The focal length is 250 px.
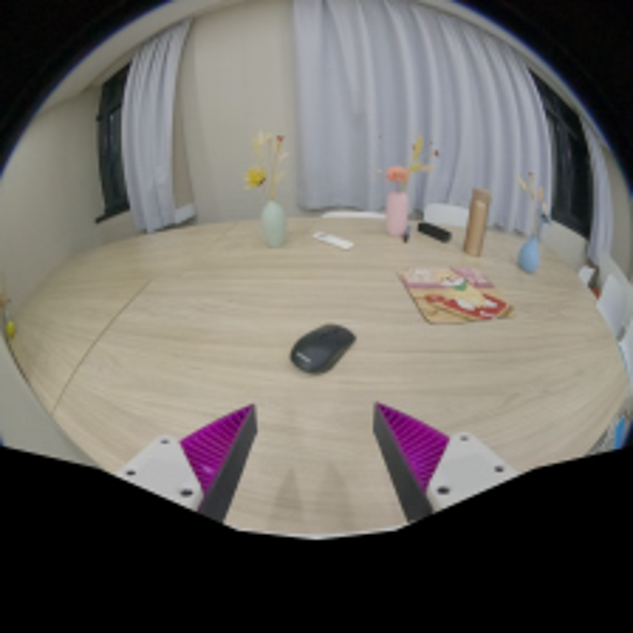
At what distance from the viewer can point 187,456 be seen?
8.6cm

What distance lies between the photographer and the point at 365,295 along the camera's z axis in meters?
0.488

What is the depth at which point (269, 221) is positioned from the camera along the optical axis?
2.062 ft

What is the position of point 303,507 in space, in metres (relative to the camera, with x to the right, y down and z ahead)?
(-0.014, 0.197, 0.196)

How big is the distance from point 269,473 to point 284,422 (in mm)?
69

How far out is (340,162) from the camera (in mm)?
1093

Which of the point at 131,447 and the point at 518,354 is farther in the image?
the point at 518,354

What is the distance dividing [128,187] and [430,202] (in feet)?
5.863

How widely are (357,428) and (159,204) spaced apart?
4.801 feet

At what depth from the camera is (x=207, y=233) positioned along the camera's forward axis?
2.847 ft

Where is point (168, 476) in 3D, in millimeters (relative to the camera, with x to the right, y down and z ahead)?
(-57, 62, 66)

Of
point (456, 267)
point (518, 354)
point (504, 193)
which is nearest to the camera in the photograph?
point (518, 354)

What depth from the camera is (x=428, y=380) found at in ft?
1.049

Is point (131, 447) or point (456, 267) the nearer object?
point (131, 447)

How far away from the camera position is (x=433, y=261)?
1.989 ft

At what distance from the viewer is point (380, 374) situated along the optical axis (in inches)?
13.15

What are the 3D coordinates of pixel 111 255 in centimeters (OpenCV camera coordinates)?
(-100.8, -29.4, 86.0)

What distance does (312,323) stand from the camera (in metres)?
0.426

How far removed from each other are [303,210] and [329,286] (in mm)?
961

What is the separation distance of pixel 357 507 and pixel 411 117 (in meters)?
1.359

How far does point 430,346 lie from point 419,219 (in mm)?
1173

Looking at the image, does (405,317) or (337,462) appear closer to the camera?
(337,462)

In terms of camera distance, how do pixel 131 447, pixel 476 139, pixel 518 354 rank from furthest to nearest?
pixel 476 139, pixel 518 354, pixel 131 447
